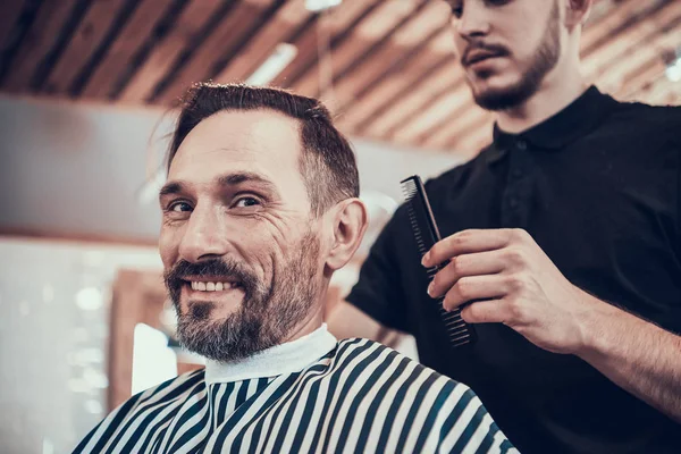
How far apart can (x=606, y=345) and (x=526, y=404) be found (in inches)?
13.1

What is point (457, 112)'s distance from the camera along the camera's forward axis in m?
5.50

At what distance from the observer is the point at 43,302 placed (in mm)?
4930

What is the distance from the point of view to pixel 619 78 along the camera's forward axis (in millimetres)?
4621

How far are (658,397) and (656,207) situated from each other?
1.26 feet

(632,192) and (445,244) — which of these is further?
(632,192)

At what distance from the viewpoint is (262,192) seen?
54.4 inches

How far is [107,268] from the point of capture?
16.8 feet

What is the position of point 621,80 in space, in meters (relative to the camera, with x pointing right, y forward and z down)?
(1.60, 4.59, -0.84)

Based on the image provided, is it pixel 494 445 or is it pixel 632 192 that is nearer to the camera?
pixel 494 445

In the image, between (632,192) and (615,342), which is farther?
(632,192)

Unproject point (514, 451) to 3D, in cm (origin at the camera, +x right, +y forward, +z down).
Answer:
(24, 111, 31)

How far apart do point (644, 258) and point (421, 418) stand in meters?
0.60

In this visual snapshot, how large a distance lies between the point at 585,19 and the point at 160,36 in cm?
303

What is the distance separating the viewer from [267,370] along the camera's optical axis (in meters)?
1.39

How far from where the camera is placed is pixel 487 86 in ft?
5.35

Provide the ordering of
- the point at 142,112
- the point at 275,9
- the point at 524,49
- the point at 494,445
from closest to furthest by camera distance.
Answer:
the point at 494,445, the point at 524,49, the point at 275,9, the point at 142,112

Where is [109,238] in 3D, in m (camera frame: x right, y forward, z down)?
(-1.49, 5.20, 0.08)

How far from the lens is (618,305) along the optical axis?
4.82 feet

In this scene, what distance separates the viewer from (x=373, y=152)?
19.5 feet

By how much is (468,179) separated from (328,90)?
10.8 feet

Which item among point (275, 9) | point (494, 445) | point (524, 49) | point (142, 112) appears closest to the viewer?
point (494, 445)

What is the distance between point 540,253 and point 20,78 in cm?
442
